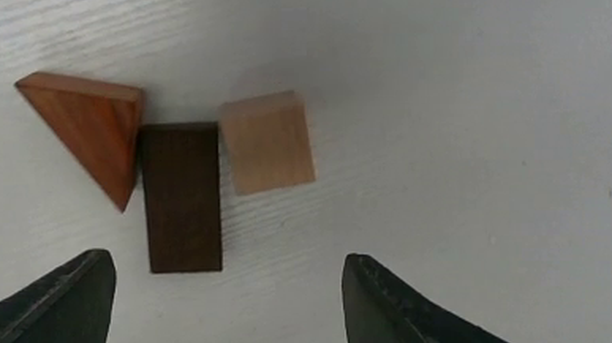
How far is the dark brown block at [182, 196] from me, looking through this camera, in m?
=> 0.239 meters.
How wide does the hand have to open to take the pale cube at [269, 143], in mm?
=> 30 millimeters.
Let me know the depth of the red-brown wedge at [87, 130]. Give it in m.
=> 0.214 meters.
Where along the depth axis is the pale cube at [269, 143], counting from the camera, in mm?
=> 218 millimeters.
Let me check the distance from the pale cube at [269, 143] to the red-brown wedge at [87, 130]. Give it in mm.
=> 63 millimeters.
